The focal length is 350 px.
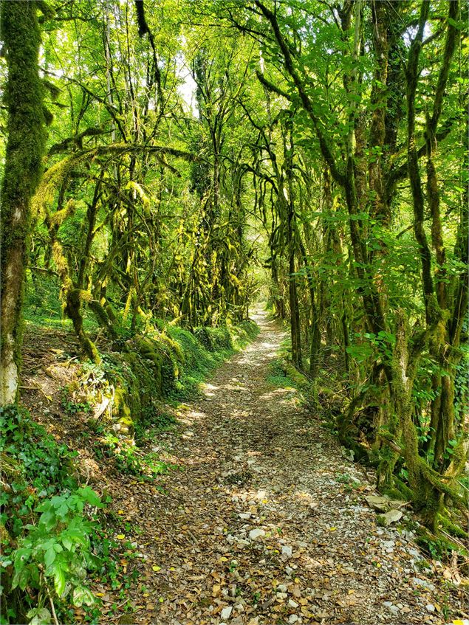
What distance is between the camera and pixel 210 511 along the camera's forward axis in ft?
15.6

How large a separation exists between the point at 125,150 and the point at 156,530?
20.1 feet

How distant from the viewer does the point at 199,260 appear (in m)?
14.1

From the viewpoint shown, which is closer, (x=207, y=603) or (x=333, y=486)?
(x=207, y=603)

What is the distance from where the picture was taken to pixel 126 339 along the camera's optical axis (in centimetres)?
794

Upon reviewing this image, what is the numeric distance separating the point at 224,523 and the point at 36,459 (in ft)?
8.09

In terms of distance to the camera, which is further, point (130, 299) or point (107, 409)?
point (130, 299)

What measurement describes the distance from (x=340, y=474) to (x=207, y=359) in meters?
7.80

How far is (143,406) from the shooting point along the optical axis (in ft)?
23.1

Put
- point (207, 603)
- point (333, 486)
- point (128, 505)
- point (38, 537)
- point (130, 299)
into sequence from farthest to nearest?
1. point (130, 299)
2. point (333, 486)
3. point (128, 505)
4. point (207, 603)
5. point (38, 537)

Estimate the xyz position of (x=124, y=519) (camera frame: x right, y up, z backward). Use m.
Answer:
(-1.32, -2.49, -4.16)

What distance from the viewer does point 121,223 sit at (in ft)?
27.8

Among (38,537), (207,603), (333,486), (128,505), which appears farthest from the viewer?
(333,486)

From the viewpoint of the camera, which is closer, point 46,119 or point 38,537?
point 38,537

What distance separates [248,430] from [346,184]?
17.4ft

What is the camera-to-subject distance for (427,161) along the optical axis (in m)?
4.45

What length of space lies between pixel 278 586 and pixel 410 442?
2578 millimetres

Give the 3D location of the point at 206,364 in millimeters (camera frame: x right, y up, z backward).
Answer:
(-1017, -1873, -12531)

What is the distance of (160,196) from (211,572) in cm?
1099

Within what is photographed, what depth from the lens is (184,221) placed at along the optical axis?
11.3 m

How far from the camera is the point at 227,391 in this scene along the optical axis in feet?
34.2

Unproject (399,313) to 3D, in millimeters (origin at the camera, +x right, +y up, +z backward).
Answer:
(2331, -10, -4895)

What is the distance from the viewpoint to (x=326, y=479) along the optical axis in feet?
18.3
